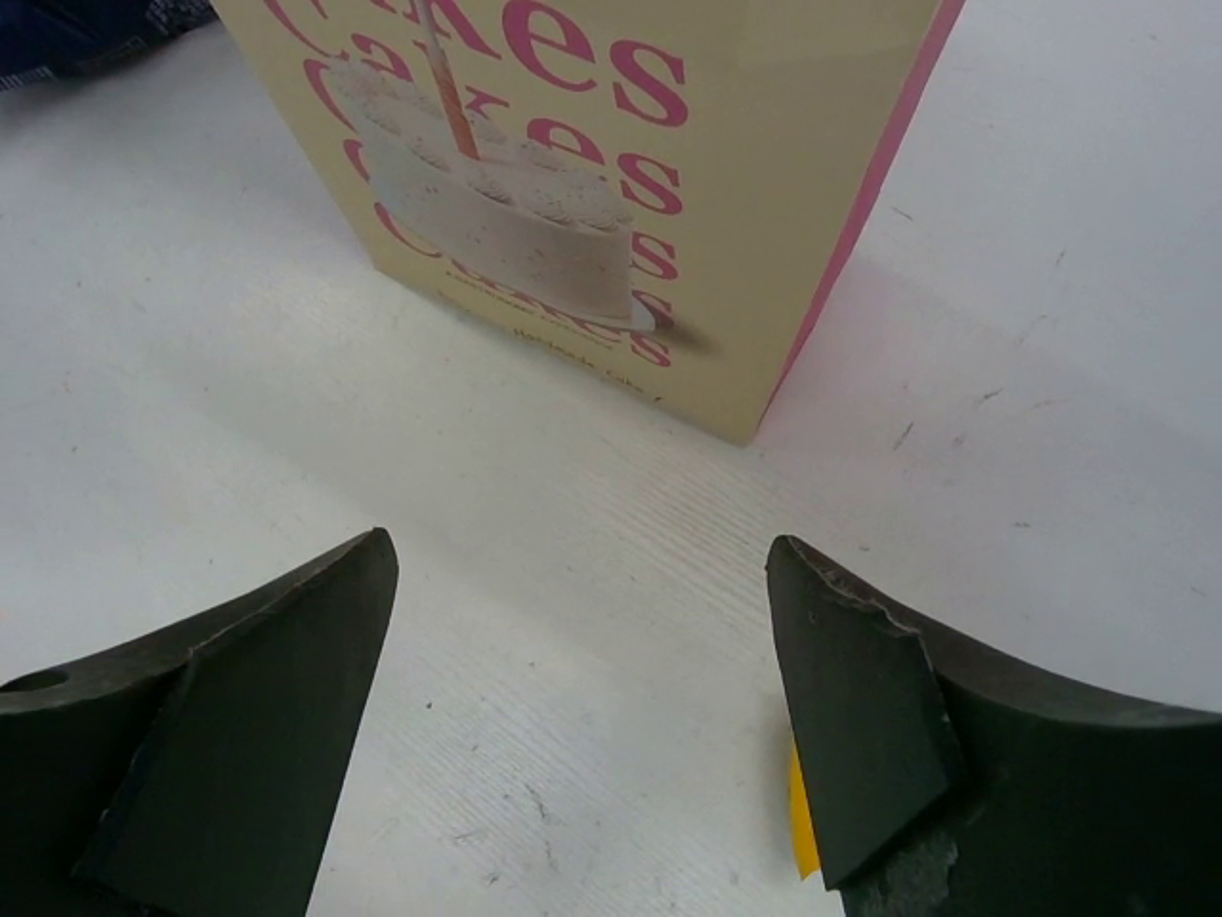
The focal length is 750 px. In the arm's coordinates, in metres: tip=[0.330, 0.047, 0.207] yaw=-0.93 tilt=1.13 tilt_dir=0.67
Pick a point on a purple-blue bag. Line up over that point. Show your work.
Purple-blue bag: pixel (52, 39)
Spot straight below the gripper: (621, 611)
Error right in the image ≈ -0.288 m
Error up in the image ≈ 0.277 m
Image right, in the arm's axes = (cos(yaw), sin(yaw)) = (cos(-0.93), sin(-0.93)) = (0.598, -0.802)
Image up, in the arm's axes = (-sin(yaw), cos(yaw)) = (0.802, 0.598)
Move = error right · image right + error up · image up = -0.288 · (0.598, -0.802) + 0.277 · (0.802, 0.598) = (0.050, 0.397) m
Target = tip + move = (0.330, 0.047) + (0.050, 0.397) = (0.380, 0.444) m
Length of the move = √(0.050² + 0.397²) = 0.400 m
Lined up to begin with (within 0.02 m)? 0.400 ≥ 0.02, so no
